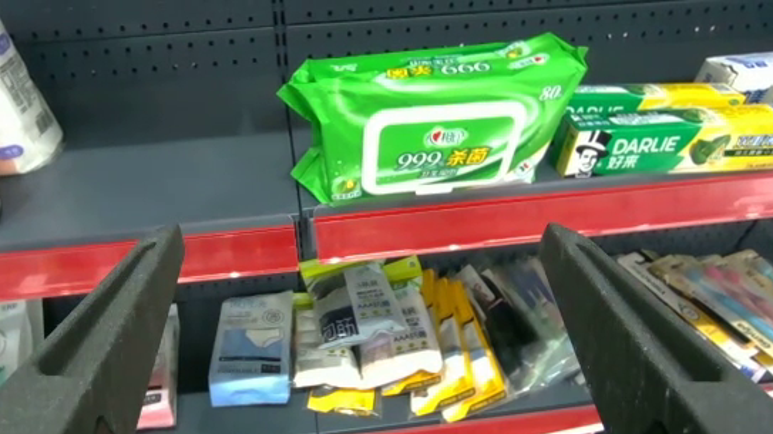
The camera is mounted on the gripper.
How far should the jaws open to grab the green wipes pack seen at (433, 120) in inches? Round it. Leave out the unit.

4

Sanity check: how long is the green wipes pack seen at (433, 120) really in inches? Round it. Leave out the unit.

7

I'd like the distance from the camera to the green wipes pack seen at (433, 120). In inches, please. Round it. Leave out the unit.

13

